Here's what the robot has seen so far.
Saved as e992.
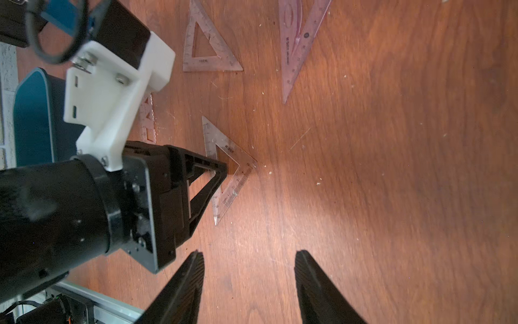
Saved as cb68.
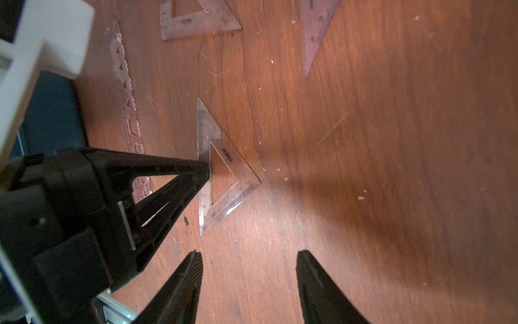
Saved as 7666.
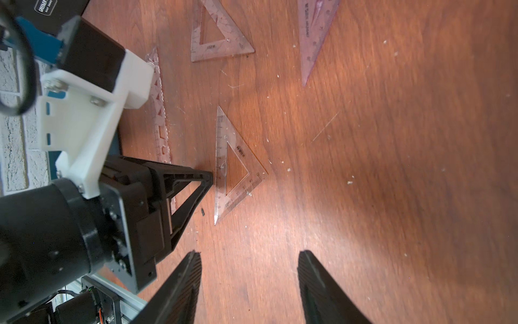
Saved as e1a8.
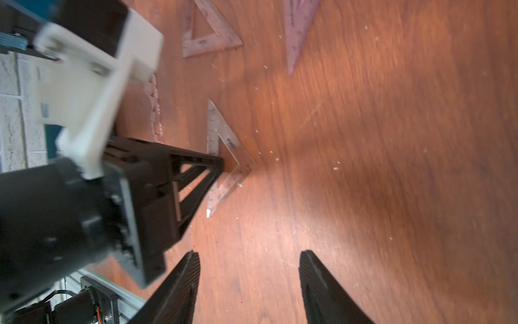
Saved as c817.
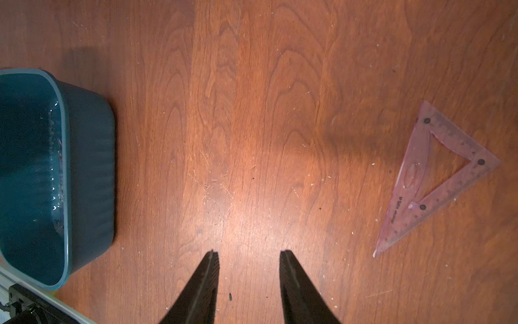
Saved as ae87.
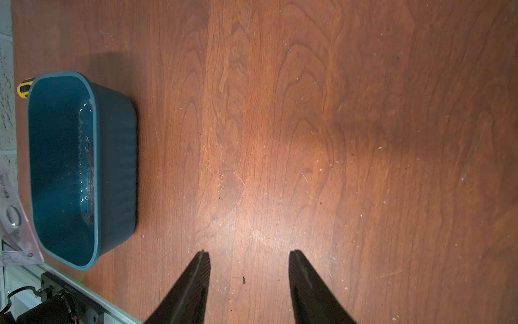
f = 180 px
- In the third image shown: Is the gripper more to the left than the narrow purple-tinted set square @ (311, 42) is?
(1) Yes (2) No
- 1
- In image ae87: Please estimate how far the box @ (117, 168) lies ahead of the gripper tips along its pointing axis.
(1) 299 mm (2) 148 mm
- 2
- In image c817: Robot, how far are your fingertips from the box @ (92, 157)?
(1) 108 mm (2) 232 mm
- 2
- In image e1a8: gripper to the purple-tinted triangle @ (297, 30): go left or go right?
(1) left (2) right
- 2
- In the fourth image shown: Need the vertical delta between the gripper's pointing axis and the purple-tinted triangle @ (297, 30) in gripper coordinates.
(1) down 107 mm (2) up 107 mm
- 2
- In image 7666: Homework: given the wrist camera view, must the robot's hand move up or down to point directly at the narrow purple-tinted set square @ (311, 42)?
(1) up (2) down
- 1
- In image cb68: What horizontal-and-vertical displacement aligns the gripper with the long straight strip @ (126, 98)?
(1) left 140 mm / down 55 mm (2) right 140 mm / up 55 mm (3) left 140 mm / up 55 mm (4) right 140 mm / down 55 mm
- 3
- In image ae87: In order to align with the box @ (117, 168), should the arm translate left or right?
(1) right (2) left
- 2
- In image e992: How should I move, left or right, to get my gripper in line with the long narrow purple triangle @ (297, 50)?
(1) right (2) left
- 1
